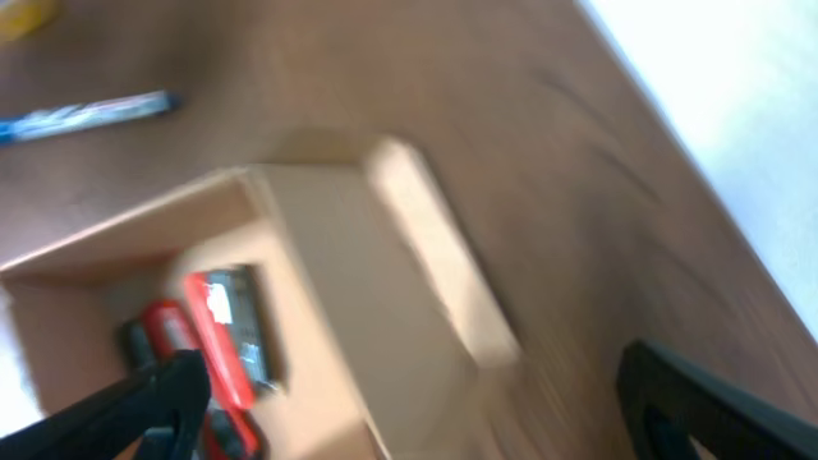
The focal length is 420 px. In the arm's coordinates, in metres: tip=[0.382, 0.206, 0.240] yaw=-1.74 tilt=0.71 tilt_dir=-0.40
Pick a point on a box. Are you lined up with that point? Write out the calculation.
Box: pixel (387, 326)
Going straight down, the gripper lands at: (354, 354)
Gap right in the image ≈ 0.024 m
Gap up in the image ≈ 0.017 m
Image right, in the arm's axes = (cos(yaw), sin(yaw)) = (cos(-1.74), sin(-1.74)) = (-0.168, -0.986)
Image up, in the arm's axes = (-sin(yaw), cos(yaw)) = (0.986, -0.168)
Move = gap right × image right + gap up × image up = 0.024 × (-0.168, -0.986) + 0.017 × (0.986, -0.168) = (0.013, -0.027) m
Target = tip + move = (0.382, 0.206) + (0.013, -0.027) = (0.395, 0.179) m
Distance to move = √(0.013² + (-0.027)²) = 0.030 m
Lined up (within 0.02 m)? 0.030 ≥ 0.02, so no
